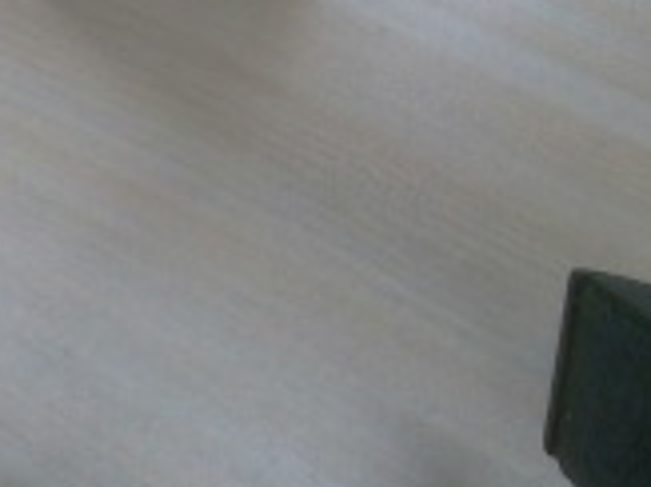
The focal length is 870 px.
**Pixel x=597, y=53 or pixel x=493, y=441: which one is nearer the camera?**
pixel x=493, y=441

**Find the distance between pixel x=569, y=81 and the camera. Round it.**
17 centimetres

**what is the distance from camera to pixel x=273, y=65 minus the distance to pixel x=33, y=229
Round it.**
3 centimetres

**depth from camera for pixel x=529, y=109
Round it.**
16 centimetres

**What's the 3D distance pixel x=273, y=65 to pixel x=597, y=53? Round it.**
6 centimetres

